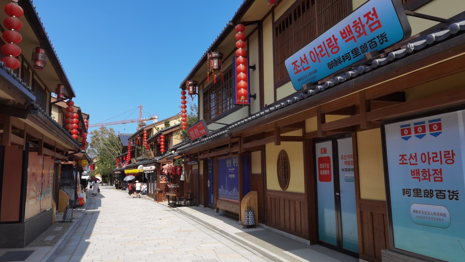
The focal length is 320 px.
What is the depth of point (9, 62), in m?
6.56
